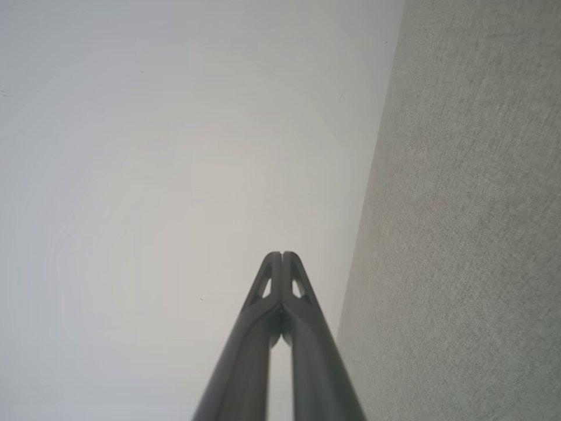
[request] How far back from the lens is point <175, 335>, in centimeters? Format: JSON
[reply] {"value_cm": 69.8}
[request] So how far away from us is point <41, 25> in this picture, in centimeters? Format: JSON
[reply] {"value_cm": 40.8}
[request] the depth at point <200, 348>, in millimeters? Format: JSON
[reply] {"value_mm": 724}
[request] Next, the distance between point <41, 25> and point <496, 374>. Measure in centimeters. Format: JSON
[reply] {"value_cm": 64.8}
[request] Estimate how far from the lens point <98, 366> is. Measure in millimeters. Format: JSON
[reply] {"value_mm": 704}
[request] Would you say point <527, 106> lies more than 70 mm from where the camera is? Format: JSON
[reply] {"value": true}
